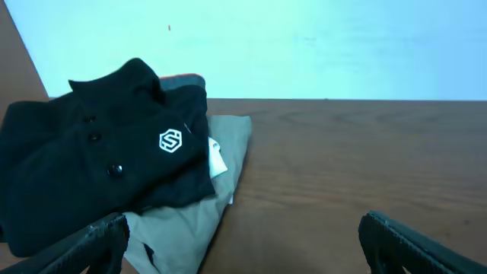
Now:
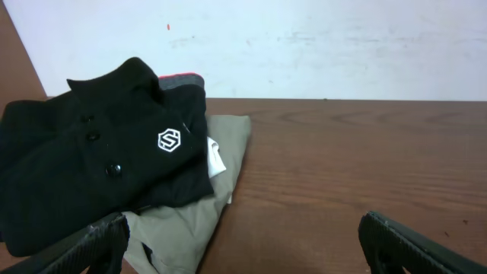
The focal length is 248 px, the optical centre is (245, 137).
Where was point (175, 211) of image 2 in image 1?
[176, 212]
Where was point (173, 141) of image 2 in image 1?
[174, 142]
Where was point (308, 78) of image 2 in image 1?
[309, 79]
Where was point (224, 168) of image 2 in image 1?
[226, 169]
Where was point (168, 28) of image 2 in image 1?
[169, 29]
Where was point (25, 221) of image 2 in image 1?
[27, 221]
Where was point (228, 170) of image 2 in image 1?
[229, 170]
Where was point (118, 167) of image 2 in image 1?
[119, 167]
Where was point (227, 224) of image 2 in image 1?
[229, 224]
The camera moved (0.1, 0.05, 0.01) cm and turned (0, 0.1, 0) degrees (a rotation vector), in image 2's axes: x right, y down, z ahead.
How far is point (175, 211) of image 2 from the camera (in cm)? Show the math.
In image 1: (176, 212)
Lens distortion: small
With the camera's turn undone = (176, 212) rotated by (0, -0.1, 0) degrees = (176, 212)
Disparity in x = 176 - 175 = 1 px, too small to triangulate
Estimated depth ≈ 25.5 cm
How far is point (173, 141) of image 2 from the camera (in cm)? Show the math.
In image 1: (174, 142)
Lens distortion: small
With the camera's turn undone = (174, 142) rotated by (0, -0.1, 0) degrees = (174, 142)
Disparity in x = 174 - 173 = 1 px, too small to triangulate
Estimated depth ≈ 23.4 cm
